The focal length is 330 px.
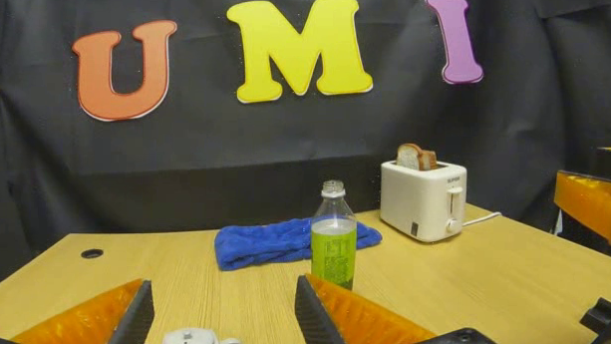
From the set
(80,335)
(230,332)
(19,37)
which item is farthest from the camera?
(19,37)

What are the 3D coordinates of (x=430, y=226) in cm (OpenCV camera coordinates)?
(24.7, 11.9, 58.0)

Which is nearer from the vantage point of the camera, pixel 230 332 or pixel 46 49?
pixel 230 332

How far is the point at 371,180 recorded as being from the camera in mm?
813

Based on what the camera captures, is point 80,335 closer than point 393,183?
Yes

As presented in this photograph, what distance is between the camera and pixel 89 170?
677 mm

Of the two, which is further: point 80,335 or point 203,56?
point 203,56

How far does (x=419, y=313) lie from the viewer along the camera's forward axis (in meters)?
0.384

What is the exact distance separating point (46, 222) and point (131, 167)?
0.352 metres

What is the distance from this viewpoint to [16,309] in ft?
1.002

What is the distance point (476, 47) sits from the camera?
749 millimetres

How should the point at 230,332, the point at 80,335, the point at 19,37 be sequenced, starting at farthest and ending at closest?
the point at 19,37 > the point at 230,332 > the point at 80,335

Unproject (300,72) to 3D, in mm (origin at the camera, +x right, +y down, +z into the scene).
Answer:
(-3, -274, 747)

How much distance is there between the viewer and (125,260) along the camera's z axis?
21.91 inches

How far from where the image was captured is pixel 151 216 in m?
0.730

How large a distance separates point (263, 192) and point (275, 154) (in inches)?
4.35

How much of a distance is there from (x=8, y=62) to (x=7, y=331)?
2.730 ft

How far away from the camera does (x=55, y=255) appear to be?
53.0 centimetres

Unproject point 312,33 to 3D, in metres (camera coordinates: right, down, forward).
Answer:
(0.035, -0.389, 0.735)

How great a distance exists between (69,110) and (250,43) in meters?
0.521

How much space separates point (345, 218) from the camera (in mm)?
378

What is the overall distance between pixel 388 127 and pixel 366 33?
276 mm

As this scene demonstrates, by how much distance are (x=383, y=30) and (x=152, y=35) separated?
60.5 centimetres
